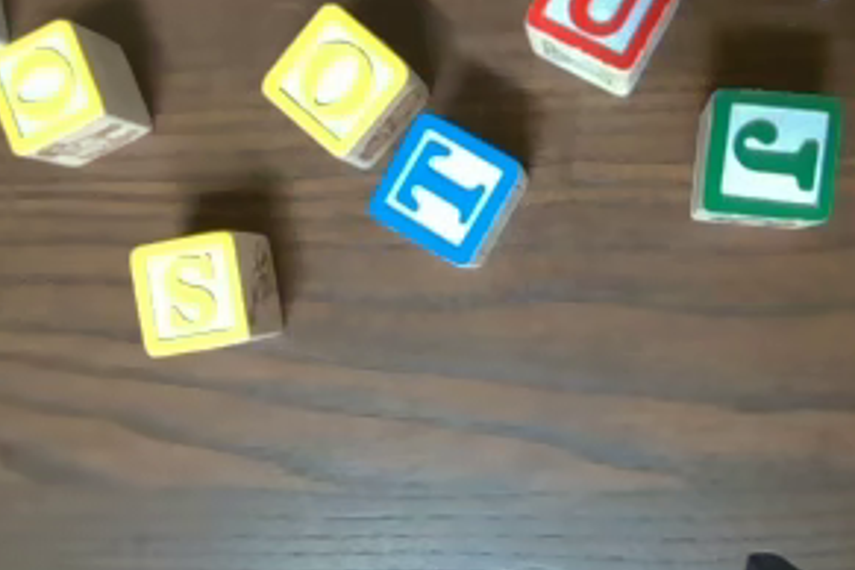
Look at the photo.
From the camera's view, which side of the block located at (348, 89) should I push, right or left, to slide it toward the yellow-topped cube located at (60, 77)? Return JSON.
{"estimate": "right"}
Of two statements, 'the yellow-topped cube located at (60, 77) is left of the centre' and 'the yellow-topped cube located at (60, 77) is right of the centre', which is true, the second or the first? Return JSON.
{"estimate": "the first"}
